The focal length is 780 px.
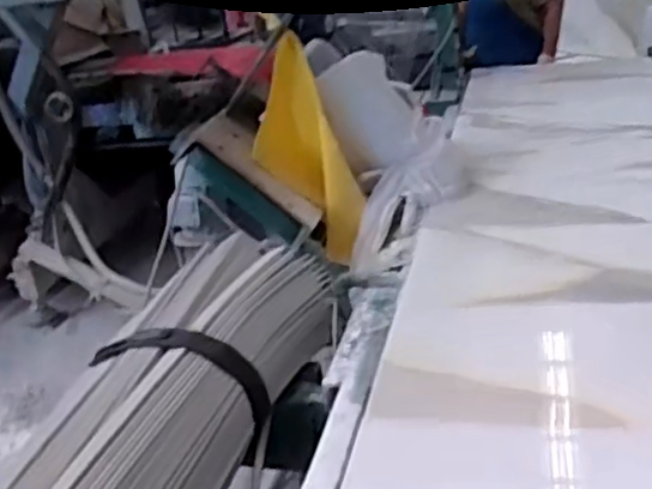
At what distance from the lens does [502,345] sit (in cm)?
98.4

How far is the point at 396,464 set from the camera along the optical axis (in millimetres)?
836

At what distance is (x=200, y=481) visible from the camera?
1009mm

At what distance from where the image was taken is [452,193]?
1.473 metres

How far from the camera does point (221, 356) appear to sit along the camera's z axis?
109.6 cm

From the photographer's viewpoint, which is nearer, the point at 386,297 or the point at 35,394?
the point at 386,297

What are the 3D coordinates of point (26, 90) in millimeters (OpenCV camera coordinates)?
(-895, -461, 2354)

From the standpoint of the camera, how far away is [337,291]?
53.26 inches

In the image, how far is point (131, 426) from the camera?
1.013 metres

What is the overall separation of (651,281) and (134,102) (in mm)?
1824

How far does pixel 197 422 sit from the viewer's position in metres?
1.026

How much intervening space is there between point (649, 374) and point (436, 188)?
64.7 centimetres

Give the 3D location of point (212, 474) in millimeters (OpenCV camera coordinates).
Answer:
(-150, 304, 1039)

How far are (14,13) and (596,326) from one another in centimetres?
191.2

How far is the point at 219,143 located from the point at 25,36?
3.888ft

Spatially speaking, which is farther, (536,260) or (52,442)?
(536,260)

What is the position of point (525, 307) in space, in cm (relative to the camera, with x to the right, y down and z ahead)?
(27.1, 8.5, 105.7)

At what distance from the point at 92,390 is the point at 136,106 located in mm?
1611

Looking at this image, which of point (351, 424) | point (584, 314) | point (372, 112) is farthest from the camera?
point (372, 112)

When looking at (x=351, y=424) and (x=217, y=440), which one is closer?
(x=351, y=424)

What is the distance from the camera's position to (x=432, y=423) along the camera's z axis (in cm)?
88.6

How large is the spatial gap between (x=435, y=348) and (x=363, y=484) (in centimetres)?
24.5

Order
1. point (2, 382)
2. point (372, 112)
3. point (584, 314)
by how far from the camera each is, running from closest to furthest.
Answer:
point (584, 314)
point (372, 112)
point (2, 382)
